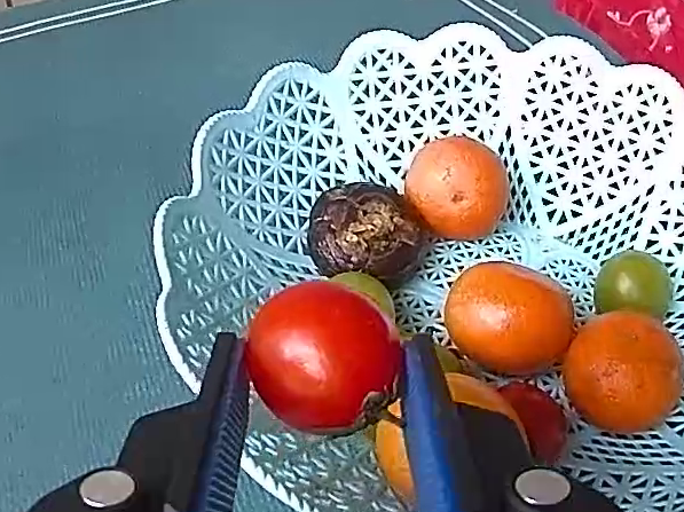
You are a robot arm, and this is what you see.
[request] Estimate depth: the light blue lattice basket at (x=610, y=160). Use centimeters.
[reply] 27.1 centimeters.
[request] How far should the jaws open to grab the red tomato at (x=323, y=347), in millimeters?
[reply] 24 millimeters.
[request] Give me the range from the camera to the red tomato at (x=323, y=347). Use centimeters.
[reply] 11.2 centimeters.
